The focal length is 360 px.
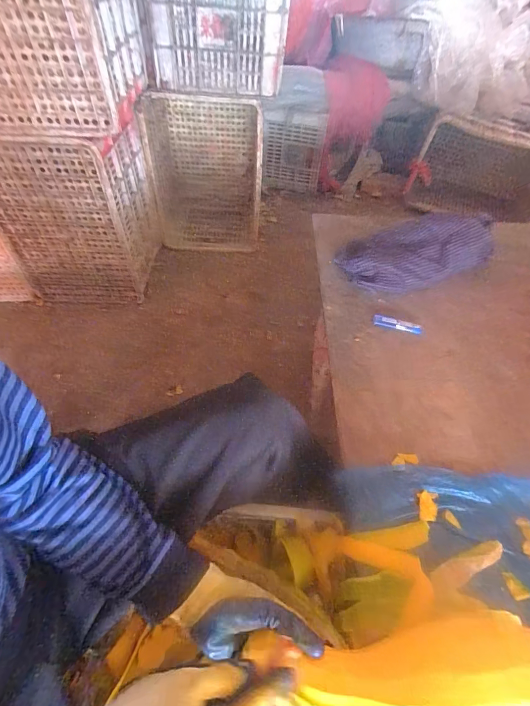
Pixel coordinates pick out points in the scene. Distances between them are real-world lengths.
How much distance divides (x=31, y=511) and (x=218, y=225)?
128.1cm

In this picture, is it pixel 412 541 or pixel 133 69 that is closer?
pixel 412 541

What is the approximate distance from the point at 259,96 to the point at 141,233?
19.73 inches

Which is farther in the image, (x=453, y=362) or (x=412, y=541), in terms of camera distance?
(x=453, y=362)

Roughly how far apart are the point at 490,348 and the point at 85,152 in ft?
3.062

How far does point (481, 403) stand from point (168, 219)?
1.151 m

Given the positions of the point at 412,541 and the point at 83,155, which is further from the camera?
the point at 83,155

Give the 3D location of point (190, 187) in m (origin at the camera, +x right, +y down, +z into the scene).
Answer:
(-0.292, -0.654, 1.422)

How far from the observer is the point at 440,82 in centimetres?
143.0

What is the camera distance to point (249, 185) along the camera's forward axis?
4.628 ft

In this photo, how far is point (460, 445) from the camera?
56.1cm

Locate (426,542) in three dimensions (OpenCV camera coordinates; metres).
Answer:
(0.213, 0.251, 0.475)

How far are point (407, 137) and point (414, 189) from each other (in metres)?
0.216

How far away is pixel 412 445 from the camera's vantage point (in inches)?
22.19

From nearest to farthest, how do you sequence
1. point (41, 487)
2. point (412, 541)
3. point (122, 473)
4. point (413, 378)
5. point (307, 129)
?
point (41, 487) < point (122, 473) < point (412, 541) < point (413, 378) < point (307, 129)

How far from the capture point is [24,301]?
1.143 metres

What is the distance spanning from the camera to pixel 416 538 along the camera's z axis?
475 mm

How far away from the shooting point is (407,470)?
1.721 ft

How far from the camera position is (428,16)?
131.4 centimetres

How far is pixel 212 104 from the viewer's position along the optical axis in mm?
1140

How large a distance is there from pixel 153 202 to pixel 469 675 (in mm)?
1288

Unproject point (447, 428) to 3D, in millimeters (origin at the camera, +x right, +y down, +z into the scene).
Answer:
(294, 121, 580)

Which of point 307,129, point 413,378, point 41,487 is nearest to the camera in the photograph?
point 41,487
